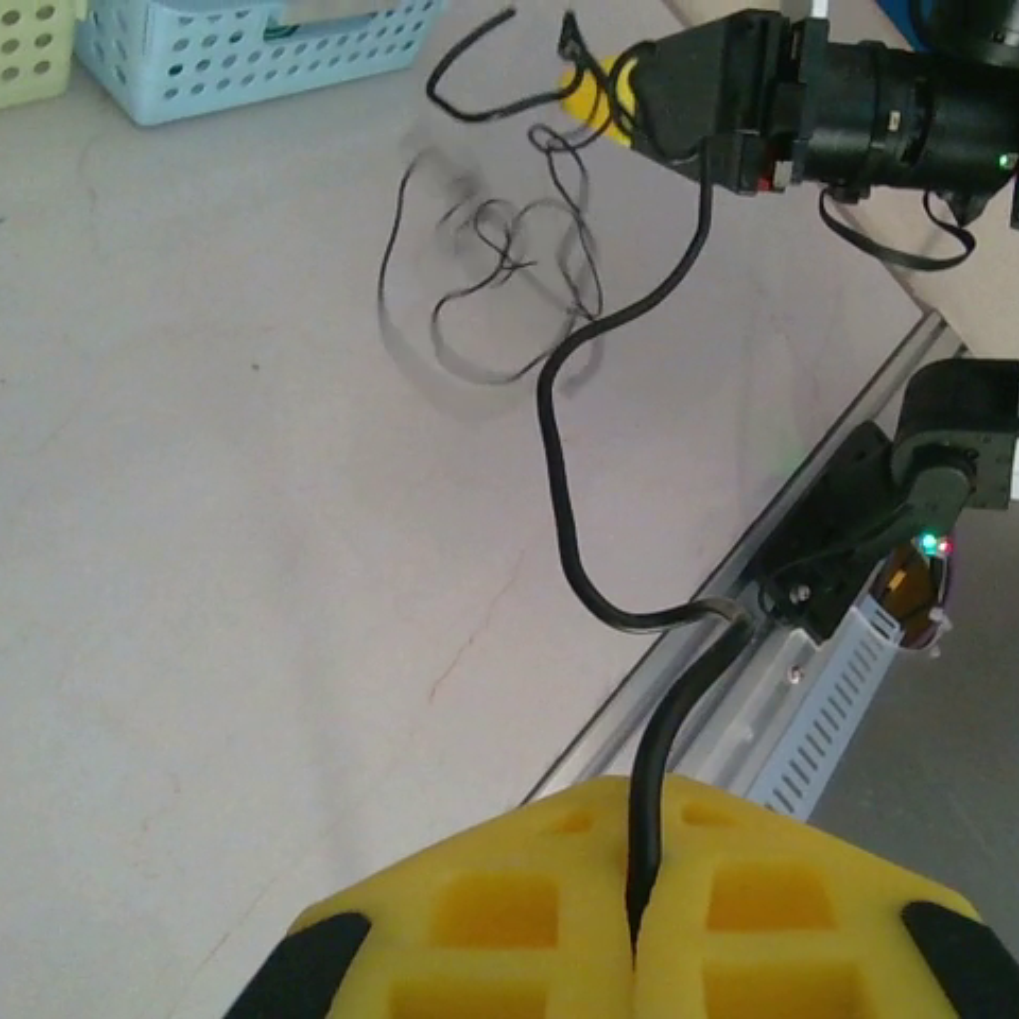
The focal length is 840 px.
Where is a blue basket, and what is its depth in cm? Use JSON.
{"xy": [185, 58], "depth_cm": 38.8}
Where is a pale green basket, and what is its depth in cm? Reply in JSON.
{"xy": [7, 54], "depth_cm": 35.5}
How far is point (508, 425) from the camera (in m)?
0.47
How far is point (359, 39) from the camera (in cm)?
46.6
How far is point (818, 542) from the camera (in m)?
0.55
